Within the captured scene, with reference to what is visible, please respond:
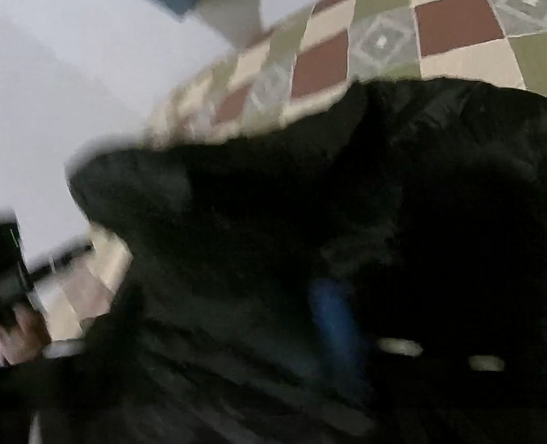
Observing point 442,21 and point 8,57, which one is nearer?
point 442,21

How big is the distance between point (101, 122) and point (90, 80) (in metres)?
0.181

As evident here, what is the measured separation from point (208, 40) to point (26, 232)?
0.850m

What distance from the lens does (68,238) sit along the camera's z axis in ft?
3.095

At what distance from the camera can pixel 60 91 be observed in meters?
0.909

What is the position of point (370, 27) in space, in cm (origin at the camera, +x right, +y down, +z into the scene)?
(13.2, -24.4, 34.3)

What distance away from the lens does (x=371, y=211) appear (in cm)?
21.3

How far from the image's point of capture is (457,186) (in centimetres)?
17.3

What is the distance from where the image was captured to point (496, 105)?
16.7 centimetres

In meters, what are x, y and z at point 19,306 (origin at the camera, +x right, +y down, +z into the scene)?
(-0.279, 0.100, 0.266)

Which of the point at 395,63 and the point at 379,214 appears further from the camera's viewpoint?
the point at 395,63

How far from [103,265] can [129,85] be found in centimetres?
72.7

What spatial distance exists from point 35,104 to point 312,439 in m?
1.233

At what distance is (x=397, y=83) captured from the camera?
24.0cm

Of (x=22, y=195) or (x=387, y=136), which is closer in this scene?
(x=387, y=136)

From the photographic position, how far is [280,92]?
16.82 inches

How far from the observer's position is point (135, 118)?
111.3 centimetres
